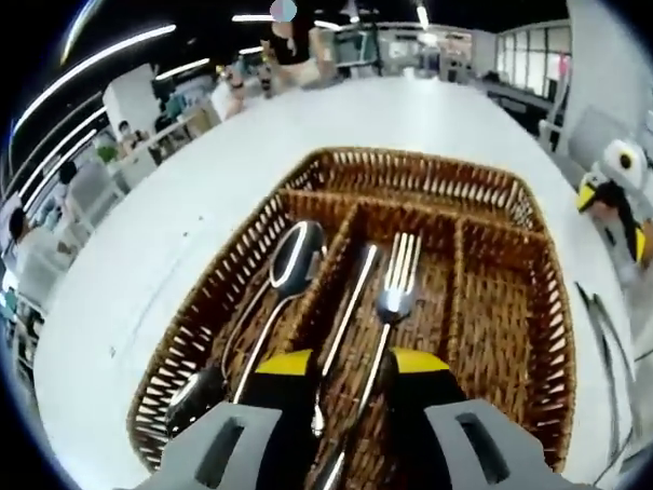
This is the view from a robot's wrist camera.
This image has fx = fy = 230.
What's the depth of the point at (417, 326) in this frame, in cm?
14 cm
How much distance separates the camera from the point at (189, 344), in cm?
13 cm
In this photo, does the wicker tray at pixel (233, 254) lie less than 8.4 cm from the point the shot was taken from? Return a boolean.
false
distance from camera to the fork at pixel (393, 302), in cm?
15 cm
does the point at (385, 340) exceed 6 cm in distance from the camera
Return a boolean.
true
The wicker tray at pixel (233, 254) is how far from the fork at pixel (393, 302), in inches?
5 in
